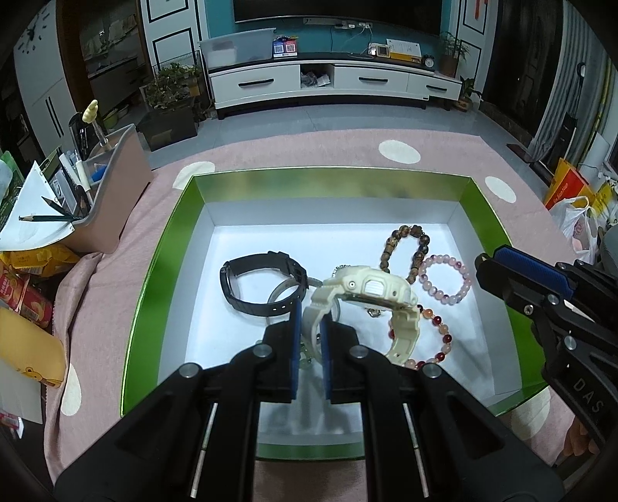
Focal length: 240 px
Compute the depth of the spot at pixel (225, 217) in camera coordinates. Measure in centimeters. Answer in JSON.
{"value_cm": 23.9}
Compute the depth of the spot at pixel (490, 201) in camera coordinates. Measure in centimeters. Answer in JSON.
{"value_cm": 28.1}
Compute the depth of the spot at pixel (272, 81) in camera coordinates. Measure in centimeters. Answer in JSON.
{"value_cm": 131.2}
Compute the depth of the spot at pixel (331, 280) in camera coordinates. Measure in centimeters. Answer in JSON.
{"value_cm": 11.6}
Compute the depth of the spot at pixel (337, 251) in camera coordinates. Measure in centimeters. Answer in JSON.
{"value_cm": 22.9}
Compute the depth of the spot at pixel (384, 158) in camera coordinates. Measure in centimeters. Answer in JSON.
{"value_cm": 33.7}
